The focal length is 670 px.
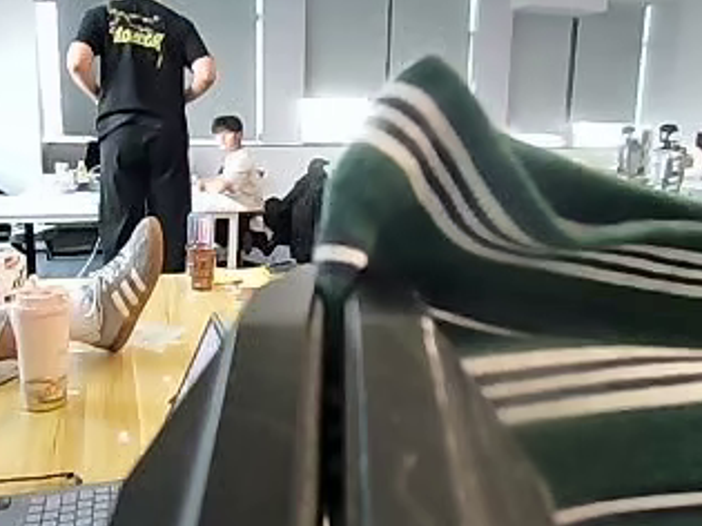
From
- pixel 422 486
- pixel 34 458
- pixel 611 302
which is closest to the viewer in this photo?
pixel 422 486

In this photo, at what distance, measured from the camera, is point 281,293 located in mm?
83

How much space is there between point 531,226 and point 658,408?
1.42 inches

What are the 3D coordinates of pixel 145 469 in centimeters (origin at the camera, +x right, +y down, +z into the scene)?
(-1.9, 1.9, 6.4)

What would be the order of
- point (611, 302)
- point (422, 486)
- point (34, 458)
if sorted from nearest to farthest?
point (422, 486) → point (611, 302) → point (34, 458)

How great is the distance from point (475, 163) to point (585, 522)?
0.058 metres

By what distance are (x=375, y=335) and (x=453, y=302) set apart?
3.1 centimetres

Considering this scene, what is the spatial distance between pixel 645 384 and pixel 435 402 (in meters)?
0.060

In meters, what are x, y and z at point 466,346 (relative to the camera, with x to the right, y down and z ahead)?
(0.018, 0.013, 0.107)

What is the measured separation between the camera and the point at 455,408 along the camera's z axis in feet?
0.228

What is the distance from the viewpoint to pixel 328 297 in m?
0.085

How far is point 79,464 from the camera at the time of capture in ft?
2.560

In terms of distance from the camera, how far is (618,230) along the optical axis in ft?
0.388

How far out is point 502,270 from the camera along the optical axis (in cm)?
10.6

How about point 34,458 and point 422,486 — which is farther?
point 34,458

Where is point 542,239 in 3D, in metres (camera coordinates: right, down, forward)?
(0.030, -0.004, 0.109)

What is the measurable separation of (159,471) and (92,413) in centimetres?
92.3

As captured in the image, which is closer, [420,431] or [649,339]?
[420,431]

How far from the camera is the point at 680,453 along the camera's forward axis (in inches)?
4.50

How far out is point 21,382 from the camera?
0.921 meters

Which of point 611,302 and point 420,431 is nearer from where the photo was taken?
point 420,431

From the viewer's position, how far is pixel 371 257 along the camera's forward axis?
95mm
